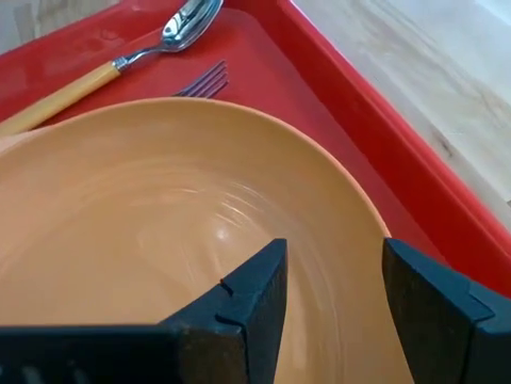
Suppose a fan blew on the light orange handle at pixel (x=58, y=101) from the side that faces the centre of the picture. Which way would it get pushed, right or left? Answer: left
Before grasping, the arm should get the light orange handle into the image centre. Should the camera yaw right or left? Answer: left
